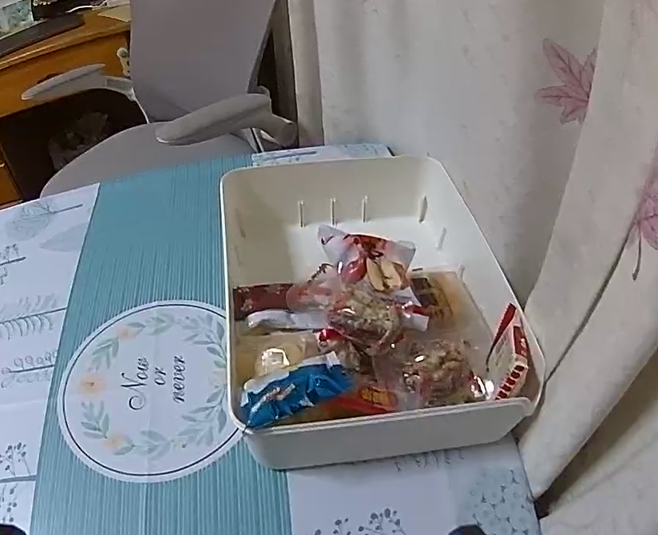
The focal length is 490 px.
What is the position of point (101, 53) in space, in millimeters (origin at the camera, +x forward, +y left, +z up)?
(1143, 571, 618)

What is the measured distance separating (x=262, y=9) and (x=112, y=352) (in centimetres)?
70.9

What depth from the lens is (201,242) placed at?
22.36 inches

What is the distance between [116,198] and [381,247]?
1.353 ft

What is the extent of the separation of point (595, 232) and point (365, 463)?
0.829 feet

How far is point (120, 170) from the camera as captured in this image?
1.037m

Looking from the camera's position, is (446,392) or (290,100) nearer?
(446,392)

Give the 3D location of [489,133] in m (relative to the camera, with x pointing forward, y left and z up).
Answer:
(0.382, -0.135, 0.116)

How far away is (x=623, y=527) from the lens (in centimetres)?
22.7

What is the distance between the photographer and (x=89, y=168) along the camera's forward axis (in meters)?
1.056

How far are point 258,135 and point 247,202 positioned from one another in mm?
479

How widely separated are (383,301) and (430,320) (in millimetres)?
69

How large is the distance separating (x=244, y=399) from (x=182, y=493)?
11.1cm

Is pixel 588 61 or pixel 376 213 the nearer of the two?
pixel 588 61

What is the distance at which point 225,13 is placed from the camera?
0.899 meters

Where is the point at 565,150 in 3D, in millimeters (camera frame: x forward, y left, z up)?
(327, -176, 94)

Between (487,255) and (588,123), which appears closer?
(588,123)

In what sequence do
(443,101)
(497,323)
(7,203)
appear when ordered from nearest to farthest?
(497,323)
(443,101)
(7,203)

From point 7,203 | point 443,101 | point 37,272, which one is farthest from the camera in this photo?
point 7,203

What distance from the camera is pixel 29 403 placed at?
40.5 centimetres

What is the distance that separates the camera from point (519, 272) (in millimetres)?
412

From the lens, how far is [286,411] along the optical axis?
30.5 cm

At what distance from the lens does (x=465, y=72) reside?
0.393 m
